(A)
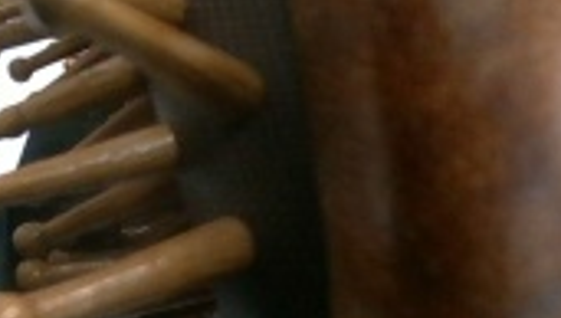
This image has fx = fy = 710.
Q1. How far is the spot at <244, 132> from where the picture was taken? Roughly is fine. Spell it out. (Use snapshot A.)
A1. seven centimetres

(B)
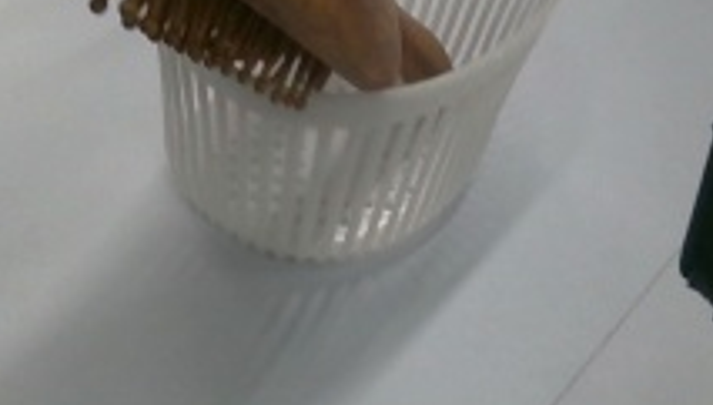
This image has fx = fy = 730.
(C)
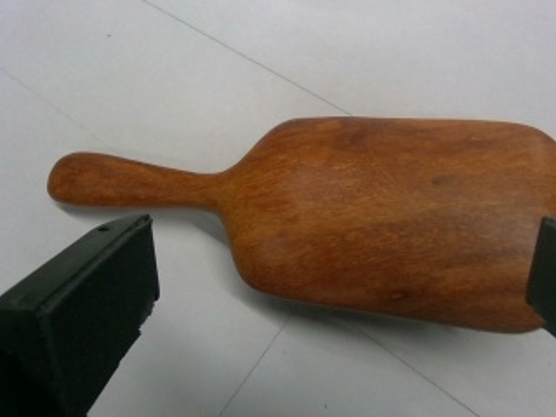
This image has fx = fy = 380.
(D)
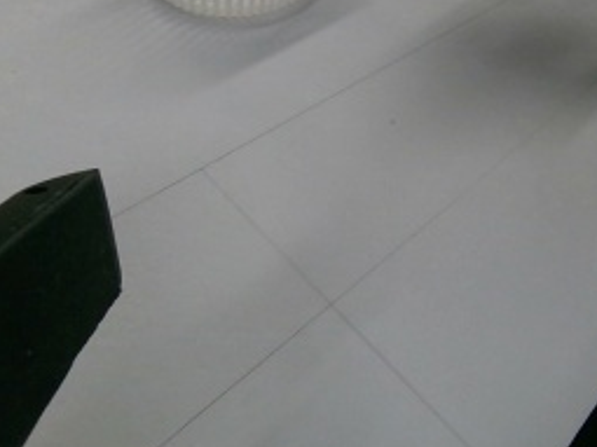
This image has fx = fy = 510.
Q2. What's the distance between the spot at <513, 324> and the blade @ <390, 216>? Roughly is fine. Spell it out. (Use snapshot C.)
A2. six centimetres

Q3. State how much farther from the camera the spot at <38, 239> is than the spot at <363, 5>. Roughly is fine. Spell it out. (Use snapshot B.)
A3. nine centimetres

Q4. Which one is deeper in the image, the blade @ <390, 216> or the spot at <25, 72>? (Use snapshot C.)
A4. the spot at <25, 72>

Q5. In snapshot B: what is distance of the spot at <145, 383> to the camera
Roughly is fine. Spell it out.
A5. twenty-two centimetres

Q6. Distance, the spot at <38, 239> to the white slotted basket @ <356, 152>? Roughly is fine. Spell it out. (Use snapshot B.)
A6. twelve centimetres

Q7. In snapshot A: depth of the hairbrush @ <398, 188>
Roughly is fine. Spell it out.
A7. five centimetres

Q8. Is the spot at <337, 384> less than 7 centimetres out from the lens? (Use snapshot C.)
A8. no

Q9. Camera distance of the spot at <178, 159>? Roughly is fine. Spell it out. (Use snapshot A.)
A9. eight centimetres

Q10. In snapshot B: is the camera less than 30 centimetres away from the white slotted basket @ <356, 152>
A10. yes

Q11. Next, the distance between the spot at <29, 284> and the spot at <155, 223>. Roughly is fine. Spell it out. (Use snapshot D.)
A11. seventeen centimetres

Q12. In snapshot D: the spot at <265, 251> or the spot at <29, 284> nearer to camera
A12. the spot at <29, 284>

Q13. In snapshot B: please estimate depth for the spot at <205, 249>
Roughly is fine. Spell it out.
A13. twenty-five centimetres

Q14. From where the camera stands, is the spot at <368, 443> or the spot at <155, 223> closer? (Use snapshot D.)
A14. the spot at <368, 443>

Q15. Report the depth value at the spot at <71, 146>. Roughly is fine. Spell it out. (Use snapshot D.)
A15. twenty-five centimetres

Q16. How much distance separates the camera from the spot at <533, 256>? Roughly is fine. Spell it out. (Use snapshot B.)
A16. twenty-seven centimetres

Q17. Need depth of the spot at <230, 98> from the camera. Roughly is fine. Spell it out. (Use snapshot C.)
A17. twenty-two centimetres

